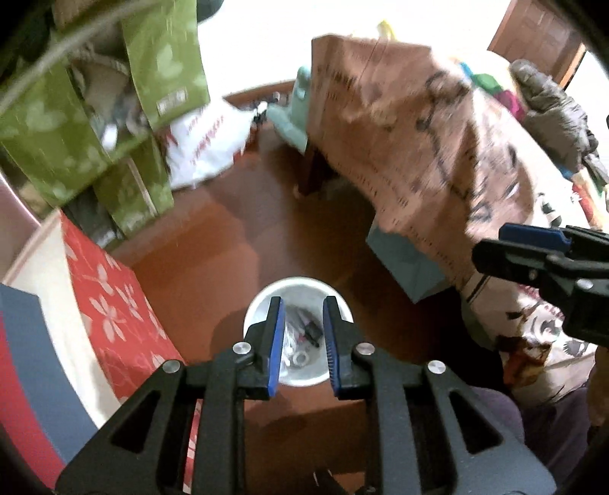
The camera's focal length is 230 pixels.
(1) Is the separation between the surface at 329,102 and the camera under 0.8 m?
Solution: yes
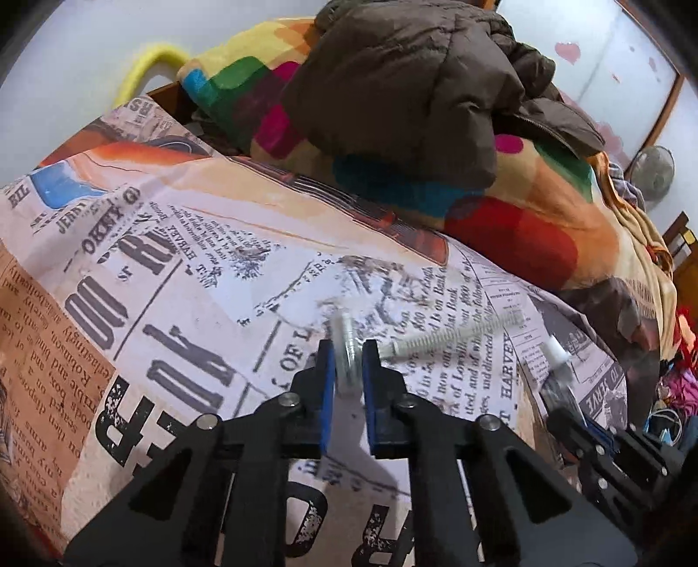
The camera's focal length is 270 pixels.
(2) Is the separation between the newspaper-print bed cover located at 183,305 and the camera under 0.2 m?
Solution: yes
